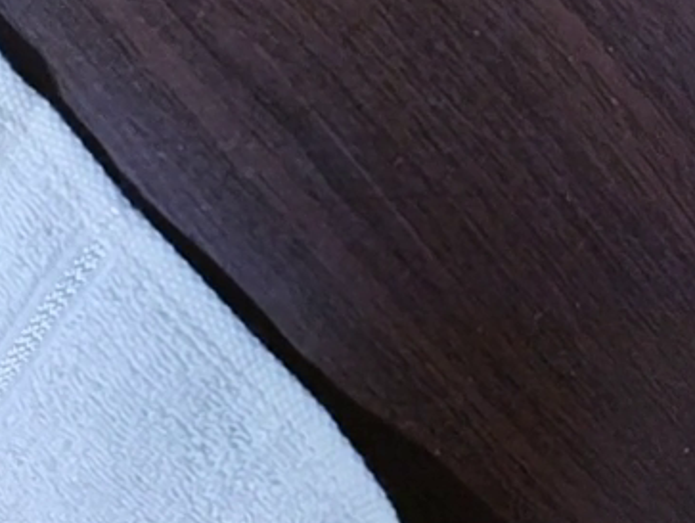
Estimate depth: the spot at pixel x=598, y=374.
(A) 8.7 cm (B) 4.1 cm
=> A
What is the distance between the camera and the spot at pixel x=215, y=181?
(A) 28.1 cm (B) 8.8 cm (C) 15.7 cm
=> B
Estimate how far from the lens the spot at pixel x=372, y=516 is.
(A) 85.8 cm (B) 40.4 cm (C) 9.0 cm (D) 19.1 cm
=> C
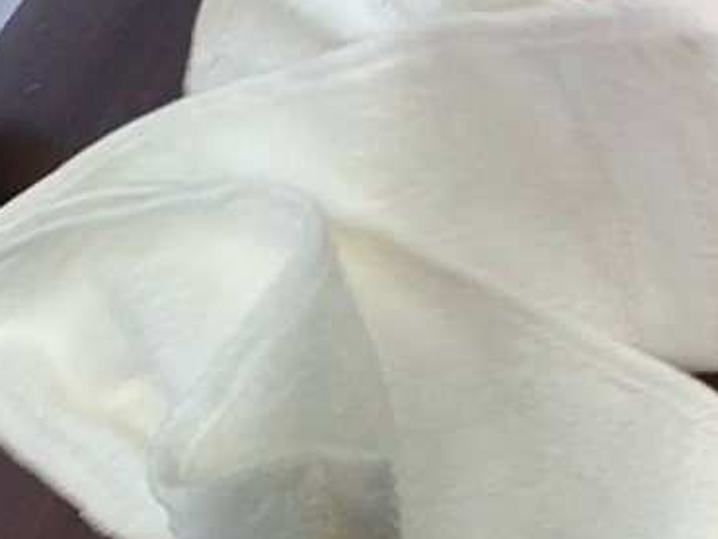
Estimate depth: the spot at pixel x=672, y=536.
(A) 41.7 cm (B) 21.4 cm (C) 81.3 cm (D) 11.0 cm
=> D
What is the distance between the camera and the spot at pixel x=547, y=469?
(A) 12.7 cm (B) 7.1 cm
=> A
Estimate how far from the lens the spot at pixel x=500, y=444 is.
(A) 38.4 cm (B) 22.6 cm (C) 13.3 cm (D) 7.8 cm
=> C
